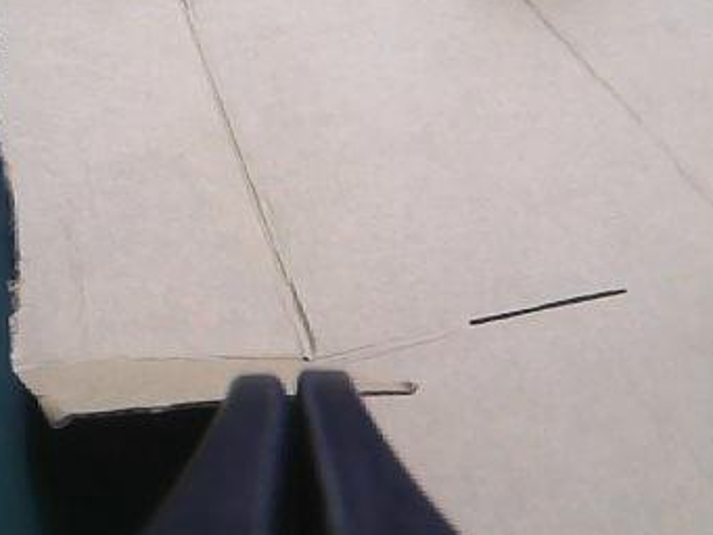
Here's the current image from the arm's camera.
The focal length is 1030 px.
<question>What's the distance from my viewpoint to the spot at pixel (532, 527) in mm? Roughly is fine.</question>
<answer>Its depth is about 307 mm.</answer>
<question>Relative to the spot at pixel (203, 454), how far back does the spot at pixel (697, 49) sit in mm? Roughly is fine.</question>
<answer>Approximately 409 mm.</answer>
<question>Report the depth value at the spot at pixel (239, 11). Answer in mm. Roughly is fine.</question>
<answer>The depth is 508 mm.</answer>
